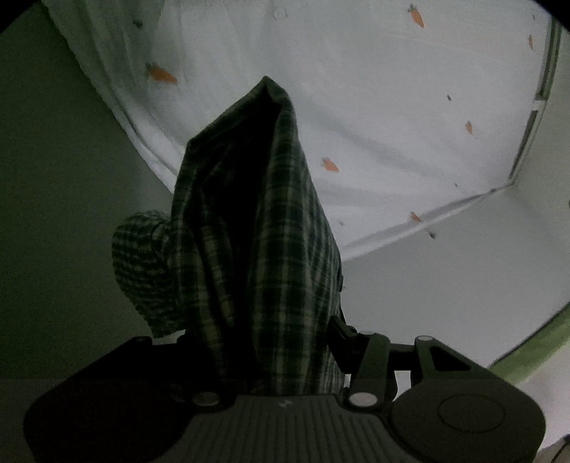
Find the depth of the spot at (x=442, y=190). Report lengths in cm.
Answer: 96.6 cm.
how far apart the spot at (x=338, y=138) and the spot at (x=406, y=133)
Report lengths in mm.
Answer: 223 mm.
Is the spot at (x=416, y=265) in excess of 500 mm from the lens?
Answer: Yes.
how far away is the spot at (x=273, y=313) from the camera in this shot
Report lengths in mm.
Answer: 87 mm.
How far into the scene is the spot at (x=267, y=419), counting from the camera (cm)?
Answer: 5.3 cm.
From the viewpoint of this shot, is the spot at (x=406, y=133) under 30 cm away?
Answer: No.
